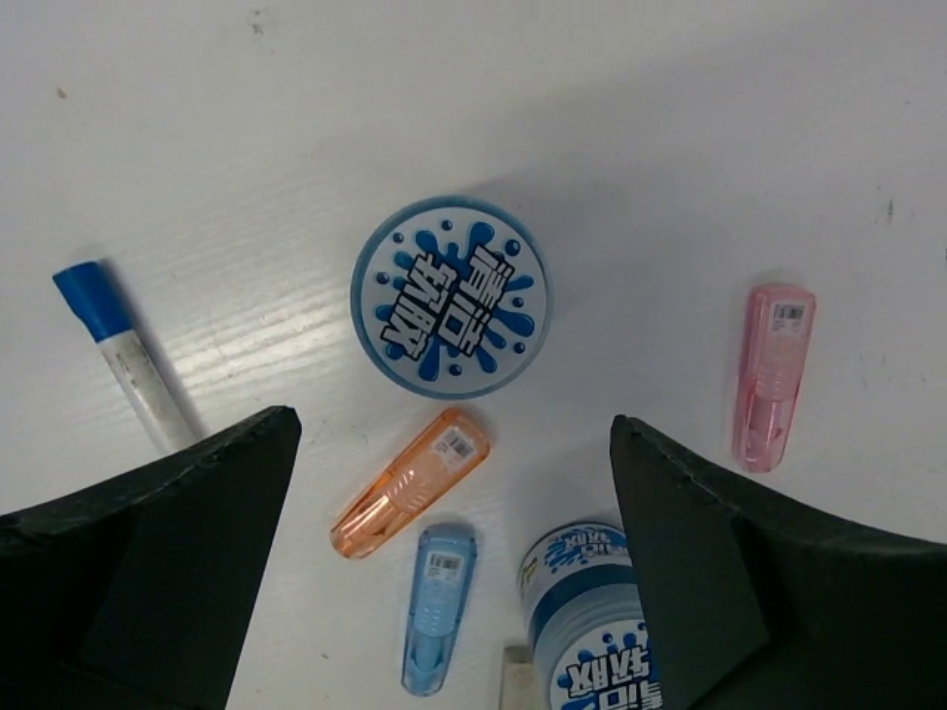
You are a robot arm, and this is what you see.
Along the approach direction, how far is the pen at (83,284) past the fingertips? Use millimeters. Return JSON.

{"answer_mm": 85}

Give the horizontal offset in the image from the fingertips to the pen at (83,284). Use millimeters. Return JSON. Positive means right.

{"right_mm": -150}

